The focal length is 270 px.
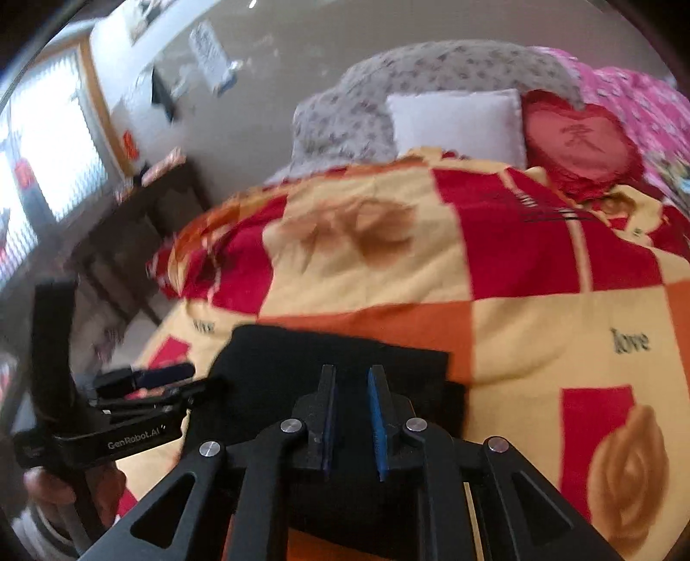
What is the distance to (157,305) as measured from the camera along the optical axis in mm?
1601

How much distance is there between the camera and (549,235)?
0.201 m

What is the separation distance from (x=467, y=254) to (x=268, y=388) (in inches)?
8.59

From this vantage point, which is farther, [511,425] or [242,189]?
[242,189]

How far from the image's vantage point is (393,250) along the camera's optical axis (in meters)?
0.280

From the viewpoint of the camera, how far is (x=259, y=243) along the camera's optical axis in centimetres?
36.1

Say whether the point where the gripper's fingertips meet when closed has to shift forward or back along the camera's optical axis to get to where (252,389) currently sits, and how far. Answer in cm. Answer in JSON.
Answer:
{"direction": "forward", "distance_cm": 6.3}

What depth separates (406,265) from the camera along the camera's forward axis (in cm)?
27.4

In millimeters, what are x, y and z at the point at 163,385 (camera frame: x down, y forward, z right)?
(70, 187, -163)

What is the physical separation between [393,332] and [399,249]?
0.297ft

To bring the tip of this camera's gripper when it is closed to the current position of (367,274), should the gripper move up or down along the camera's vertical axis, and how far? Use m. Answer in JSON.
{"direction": "up", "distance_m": 0.072}

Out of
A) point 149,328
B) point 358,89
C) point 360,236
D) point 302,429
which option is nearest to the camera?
point 302,429

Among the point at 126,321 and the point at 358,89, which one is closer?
the point at 358,89

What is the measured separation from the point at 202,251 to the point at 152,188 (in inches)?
50.76

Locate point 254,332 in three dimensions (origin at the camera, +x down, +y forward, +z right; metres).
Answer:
(0.023, 0.229, -0.084)

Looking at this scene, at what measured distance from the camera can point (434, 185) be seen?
366 millimetres

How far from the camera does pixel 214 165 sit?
4.461ft

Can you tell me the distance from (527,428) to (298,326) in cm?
23.9

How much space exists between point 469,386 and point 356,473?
0.109 meters

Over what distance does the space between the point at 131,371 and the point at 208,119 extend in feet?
5.327

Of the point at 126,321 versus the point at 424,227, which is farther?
the point at 126,321

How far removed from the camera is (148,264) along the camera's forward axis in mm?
1340

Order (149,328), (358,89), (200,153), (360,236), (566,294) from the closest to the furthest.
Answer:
(566,294) → (360,236) → (358,89) → (200,153) → (149,328)

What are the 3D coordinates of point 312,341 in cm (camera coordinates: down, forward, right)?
(2.8, 21.0, -2.8)

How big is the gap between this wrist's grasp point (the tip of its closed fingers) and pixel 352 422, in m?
0.054

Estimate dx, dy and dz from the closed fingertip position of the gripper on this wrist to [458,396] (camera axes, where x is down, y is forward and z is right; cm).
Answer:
(2.8, 4.0, 7.8)

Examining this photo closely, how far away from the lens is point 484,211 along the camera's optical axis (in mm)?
236
